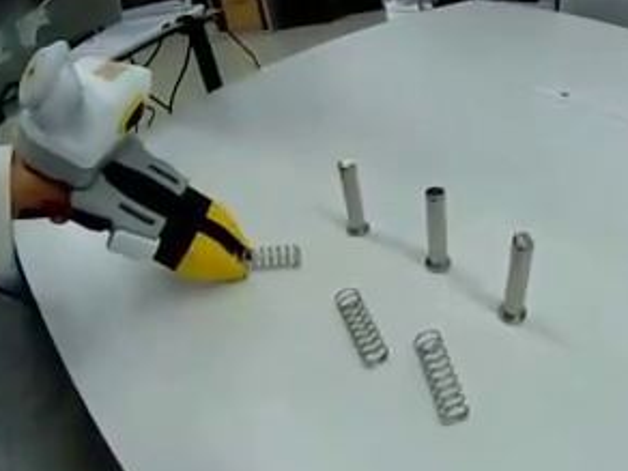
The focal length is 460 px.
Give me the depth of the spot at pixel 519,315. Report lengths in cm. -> I'd estimate 24.4 cm.
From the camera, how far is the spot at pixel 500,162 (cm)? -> Roughly 38.8 cm.
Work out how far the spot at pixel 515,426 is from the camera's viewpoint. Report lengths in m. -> Close to 0.195 m.
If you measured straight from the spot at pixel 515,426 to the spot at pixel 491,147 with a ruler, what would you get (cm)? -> About 29.1 cm, straight-line.
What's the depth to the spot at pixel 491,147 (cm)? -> About 41.2 cm.
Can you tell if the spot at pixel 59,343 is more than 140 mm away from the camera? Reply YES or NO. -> YES
